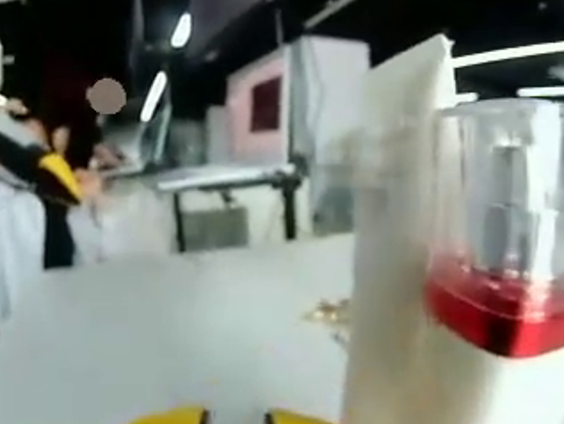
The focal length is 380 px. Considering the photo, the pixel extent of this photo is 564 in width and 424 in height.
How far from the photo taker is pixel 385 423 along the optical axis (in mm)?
103

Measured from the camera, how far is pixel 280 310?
38.5 cm

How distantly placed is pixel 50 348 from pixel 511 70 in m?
5.688

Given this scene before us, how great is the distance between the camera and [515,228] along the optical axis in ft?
0.225

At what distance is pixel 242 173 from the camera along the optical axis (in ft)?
2.335

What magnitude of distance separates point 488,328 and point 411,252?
0.122 feet

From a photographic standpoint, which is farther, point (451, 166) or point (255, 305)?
point (255, 305)

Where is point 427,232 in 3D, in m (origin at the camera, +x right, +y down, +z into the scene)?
(0.038, 0.005, 0.094)

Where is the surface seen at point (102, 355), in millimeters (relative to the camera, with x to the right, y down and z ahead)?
(-152, 122, 280)

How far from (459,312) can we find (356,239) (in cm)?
6.7

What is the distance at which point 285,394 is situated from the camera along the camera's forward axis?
0.235 m

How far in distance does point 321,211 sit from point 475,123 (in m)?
4.303

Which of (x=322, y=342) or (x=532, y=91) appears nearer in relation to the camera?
(x=322, y=342)

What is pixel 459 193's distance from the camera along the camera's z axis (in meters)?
0.083

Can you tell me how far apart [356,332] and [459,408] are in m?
0.061

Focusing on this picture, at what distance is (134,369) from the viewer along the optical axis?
0.855ft

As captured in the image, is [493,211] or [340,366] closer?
[493,211]

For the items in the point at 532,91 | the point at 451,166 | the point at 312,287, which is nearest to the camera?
the point at 451,166

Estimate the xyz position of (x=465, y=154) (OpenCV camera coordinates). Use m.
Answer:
(0.043, -0.014, 0.081)

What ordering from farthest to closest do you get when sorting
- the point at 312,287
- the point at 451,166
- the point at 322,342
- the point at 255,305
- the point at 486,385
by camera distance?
1. the point at 312,287
2. the point at 255,305
3. the point at 322,342
4. the point at 451,166
5. the point at 486,385

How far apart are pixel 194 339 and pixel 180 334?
0.018 m

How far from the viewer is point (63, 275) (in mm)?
520

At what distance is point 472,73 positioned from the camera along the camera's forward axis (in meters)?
4.654
